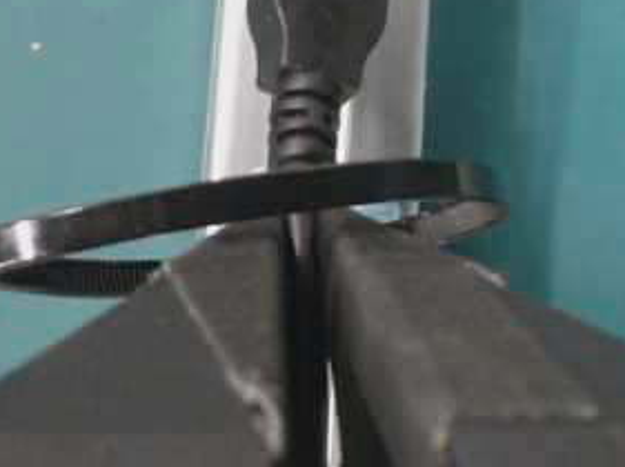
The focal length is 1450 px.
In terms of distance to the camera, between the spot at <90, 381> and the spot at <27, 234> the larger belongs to the spot at <27, 234>.
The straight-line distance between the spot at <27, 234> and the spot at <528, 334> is 6.3 cm.
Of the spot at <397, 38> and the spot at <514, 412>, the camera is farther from the spot at <397, 38>.
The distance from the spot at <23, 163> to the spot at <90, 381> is 14.1 cm.
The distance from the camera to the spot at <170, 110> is 23.0 cm.
